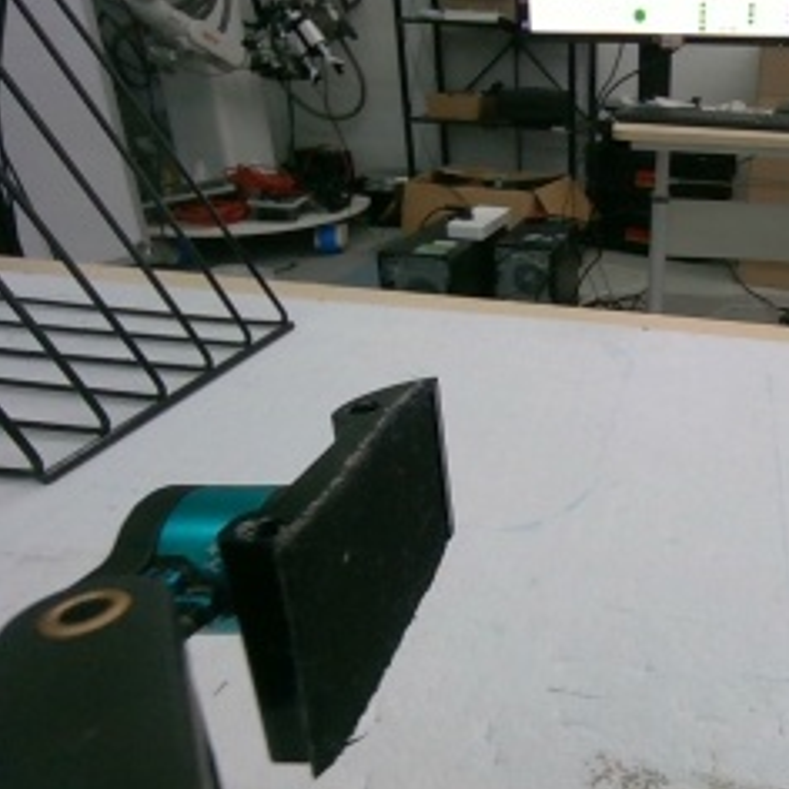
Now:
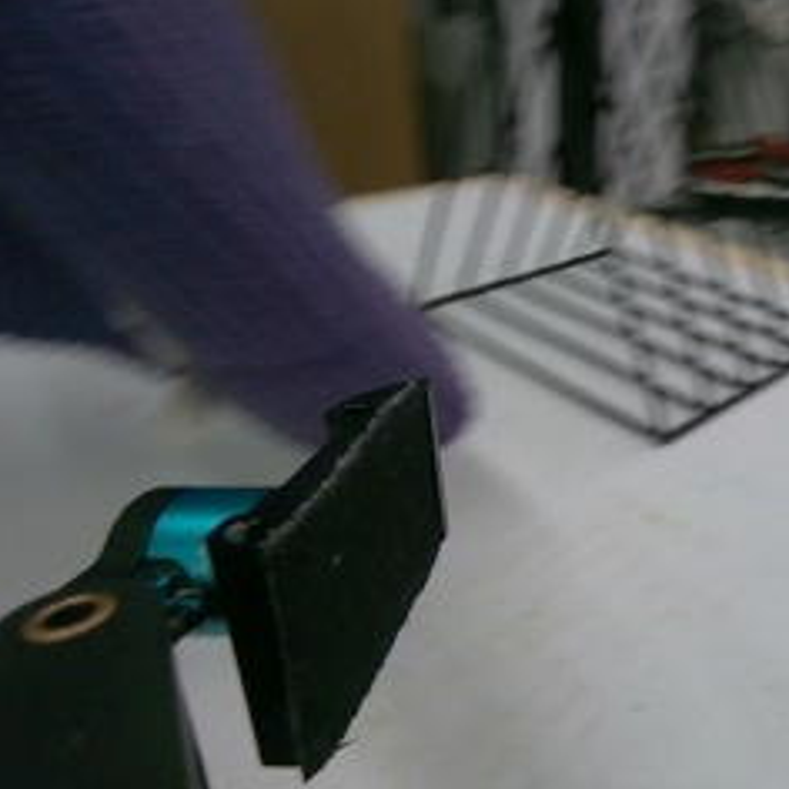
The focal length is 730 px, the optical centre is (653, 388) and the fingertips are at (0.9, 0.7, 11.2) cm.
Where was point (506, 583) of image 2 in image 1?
out of view
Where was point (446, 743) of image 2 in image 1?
out of view
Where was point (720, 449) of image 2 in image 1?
[130, 466]
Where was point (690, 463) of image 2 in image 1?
[88, 489]
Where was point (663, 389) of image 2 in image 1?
[45, 423]
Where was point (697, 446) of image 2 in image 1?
[97, 471]
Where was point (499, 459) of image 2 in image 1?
out of view
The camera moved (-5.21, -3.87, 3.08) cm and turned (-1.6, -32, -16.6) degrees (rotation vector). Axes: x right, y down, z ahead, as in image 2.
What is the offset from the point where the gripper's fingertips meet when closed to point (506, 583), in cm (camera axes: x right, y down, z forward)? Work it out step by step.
In image 1: out of view, so can't triangulate
Depth ≈ 23.5 cm
Right of the camera = (x − centre x) × depth ÷ focal length = (506 − 653) × 23.5 ÷ 730 = -4.7 cm
Down from the camera = (y − centre y) × depth ÷ focal length = (583 − 388) × 23.5 ÷ 730 = 6.3 cm
From the fingertips = (right, down, depth) − fingertips = (-4.7, 6.3, 23.5) − (0.9, 0.7, 11.2) = (-5.6, 5.6, 12.3) cm
Would the fingertips close on that exact spot? no
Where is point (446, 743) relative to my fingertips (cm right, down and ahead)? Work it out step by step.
In image 1: out of view, so can't triangulate
Depth ≈ 18.5 cm
Right of the camera = (x − centre x) × depth ÷ focal length = (446 − 653) × 18.5 ÷ 730 = -5.2 cm
Down from the camera = (y − centre y) × depth ÷ focal length = (743 − 388) × 18.5 ÷ 730 = 9.0 cm
From the fingertips = (right, down, depth) − fingertips = (-5.2, 9.0, 18.5) − (0.9, 0.7, 11.2) = (-6.1, 8.3, 7.3) cm
Would the fingertips close on that exact spot? no
